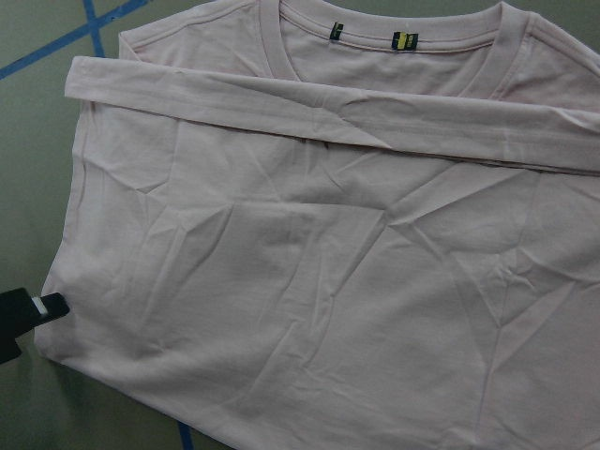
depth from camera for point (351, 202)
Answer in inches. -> 12.5
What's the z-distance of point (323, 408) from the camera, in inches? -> 12.8
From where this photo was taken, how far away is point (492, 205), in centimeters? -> 28.7
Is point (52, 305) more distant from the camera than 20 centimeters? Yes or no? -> Yes.
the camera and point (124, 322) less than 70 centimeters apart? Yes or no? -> Yes.
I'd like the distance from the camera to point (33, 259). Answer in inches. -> 16.4
